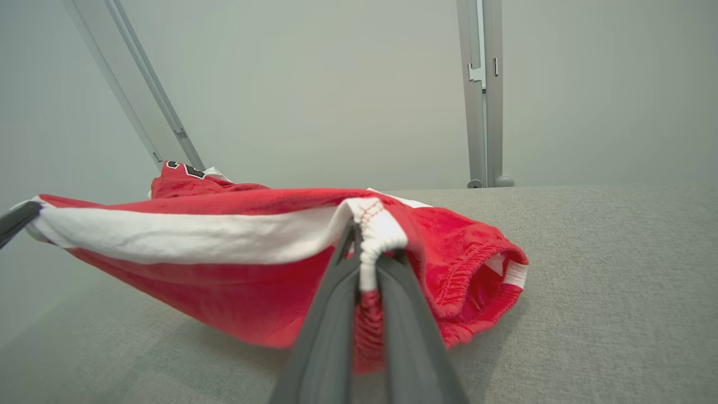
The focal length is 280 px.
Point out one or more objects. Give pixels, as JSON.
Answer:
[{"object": "gathered waistband", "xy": [482, 270]}]

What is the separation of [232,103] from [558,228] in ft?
2.919

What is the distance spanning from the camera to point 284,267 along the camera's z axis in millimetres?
131

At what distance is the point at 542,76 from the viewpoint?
0.524 meters

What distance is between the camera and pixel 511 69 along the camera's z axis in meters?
0.541

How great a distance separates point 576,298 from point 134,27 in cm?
127.5

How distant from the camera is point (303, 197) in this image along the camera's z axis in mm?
114

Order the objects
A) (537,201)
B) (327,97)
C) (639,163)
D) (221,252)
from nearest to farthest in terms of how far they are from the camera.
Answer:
(221,252) → (537,201) → (639,163) → (327,97)

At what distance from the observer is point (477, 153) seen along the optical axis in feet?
2.117

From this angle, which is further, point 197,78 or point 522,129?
point 197,78

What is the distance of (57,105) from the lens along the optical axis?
691mm

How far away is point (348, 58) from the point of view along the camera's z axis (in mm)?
647

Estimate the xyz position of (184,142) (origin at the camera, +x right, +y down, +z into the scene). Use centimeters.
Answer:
(-64.2, -21.8, 101.1)

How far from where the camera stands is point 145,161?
89.0cm

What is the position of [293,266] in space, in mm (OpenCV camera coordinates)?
(-30, 30, 130)

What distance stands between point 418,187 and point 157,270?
658mm

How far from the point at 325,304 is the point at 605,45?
26.11 inches

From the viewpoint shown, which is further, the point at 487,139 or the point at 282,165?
the point at 282,165
